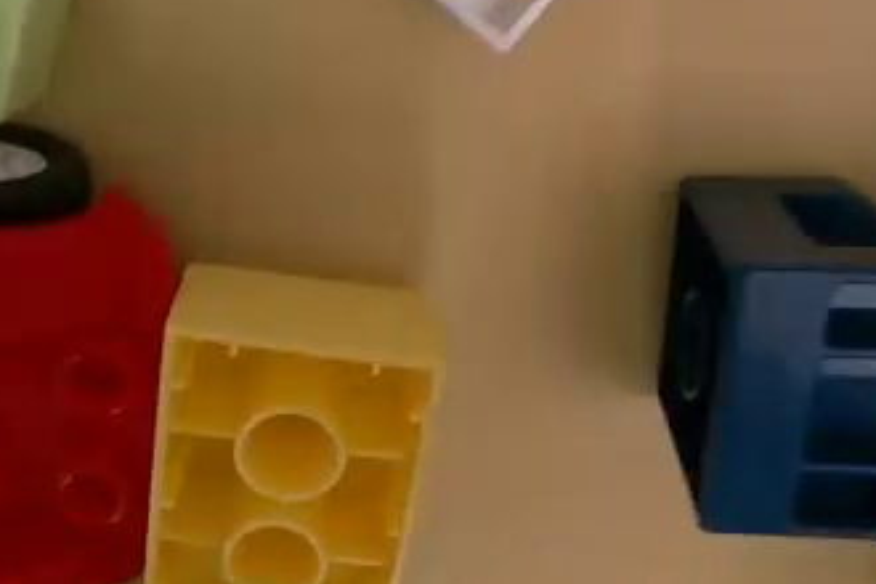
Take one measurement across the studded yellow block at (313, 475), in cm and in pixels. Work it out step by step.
True span: about 3.1 cm
Edge pixels: (156, 456), (412, 488)
Span in pixels = sqrt((412 - 156)^2 + (488 - 456)^2) = 258 px
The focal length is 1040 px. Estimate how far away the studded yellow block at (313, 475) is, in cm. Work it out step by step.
Depth = focal length * true span / span in pixels = 1040 * 3.1 / 258 = 12.5 cm
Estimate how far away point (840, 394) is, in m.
0.105
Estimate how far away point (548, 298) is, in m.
0.137
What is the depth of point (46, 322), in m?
0.111
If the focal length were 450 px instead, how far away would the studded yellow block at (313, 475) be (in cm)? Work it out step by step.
Depth = focal length * true span / span in pixels = 450 * 3.1 / 258 = 5.4 cm
